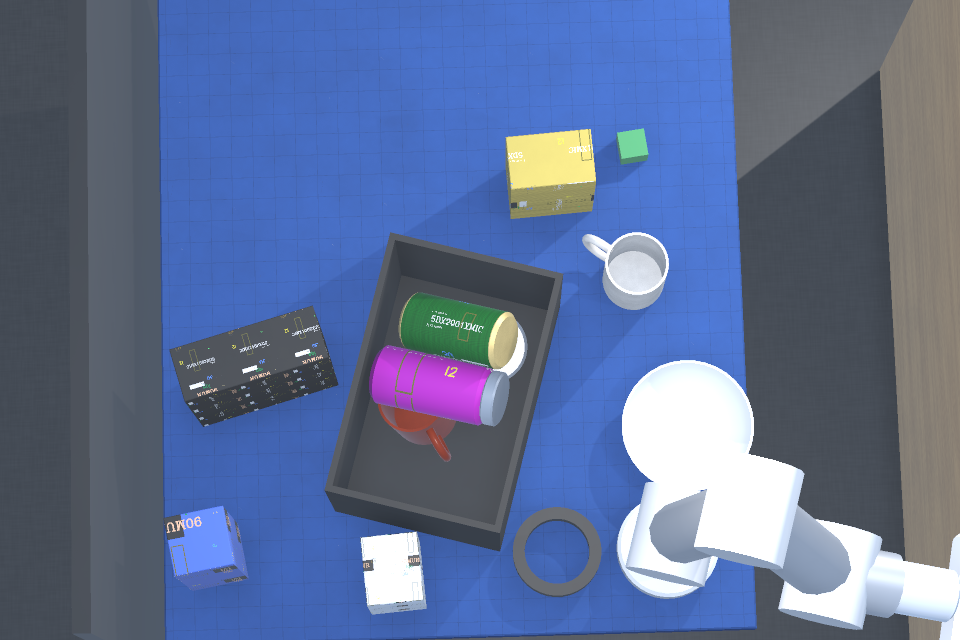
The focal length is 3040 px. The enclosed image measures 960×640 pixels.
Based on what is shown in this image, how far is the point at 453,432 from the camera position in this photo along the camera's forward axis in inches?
141.47

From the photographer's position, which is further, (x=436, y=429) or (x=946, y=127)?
(x=946, y=127)

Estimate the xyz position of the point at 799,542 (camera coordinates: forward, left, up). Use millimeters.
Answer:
(3059, -322, -224)

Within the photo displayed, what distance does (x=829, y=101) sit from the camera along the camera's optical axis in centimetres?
453.7

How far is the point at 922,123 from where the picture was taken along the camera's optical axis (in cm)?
411.7

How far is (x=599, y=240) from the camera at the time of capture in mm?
3543

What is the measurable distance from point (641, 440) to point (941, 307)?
60.8cm

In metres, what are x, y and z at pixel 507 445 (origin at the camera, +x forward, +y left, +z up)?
(3.590, -0.032, -0.148)

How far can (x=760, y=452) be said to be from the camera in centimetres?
444.9

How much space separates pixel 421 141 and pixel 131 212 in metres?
0.358

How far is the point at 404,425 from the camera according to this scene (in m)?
3.561

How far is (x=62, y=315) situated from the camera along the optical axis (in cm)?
449.2

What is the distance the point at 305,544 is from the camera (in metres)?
3.576

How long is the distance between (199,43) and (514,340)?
0.582 metres

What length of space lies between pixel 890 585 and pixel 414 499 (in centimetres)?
64.5

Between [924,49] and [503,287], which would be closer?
[503,287]
